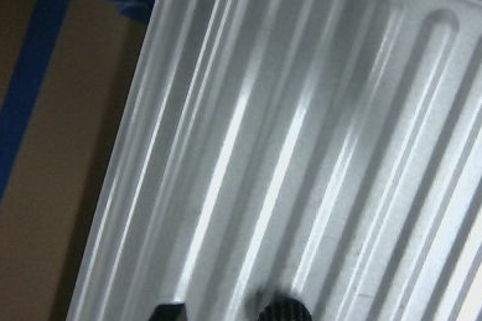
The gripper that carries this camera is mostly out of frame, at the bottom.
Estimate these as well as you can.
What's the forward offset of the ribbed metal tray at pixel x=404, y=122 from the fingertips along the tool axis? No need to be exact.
Along where the gripper points, the separation between its tips and the ribbed metal tray at pixel x=404, y=122 is 2 inches.
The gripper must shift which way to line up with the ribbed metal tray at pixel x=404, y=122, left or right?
The side of the gripper that the ribbed metal tray at pixel x=404, y=122 is on is the right.
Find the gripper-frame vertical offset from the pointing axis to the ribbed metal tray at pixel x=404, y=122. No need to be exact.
The gripper's vertical error to the ribbed metal tray at pixel x=404, y=122, expressed in its own frame, is 2 inches up.
